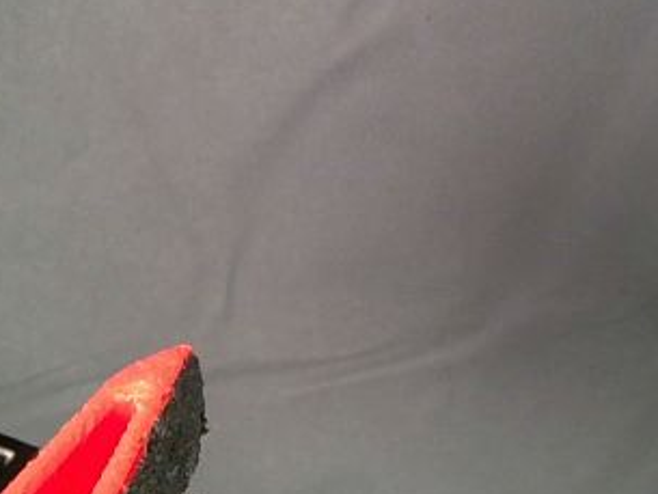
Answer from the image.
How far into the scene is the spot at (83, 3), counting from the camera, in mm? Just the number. 235
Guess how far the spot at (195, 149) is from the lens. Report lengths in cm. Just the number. 25.0
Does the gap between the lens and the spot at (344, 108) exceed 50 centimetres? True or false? False.
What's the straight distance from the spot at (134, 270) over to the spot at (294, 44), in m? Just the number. 0.090
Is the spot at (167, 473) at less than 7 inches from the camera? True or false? True.
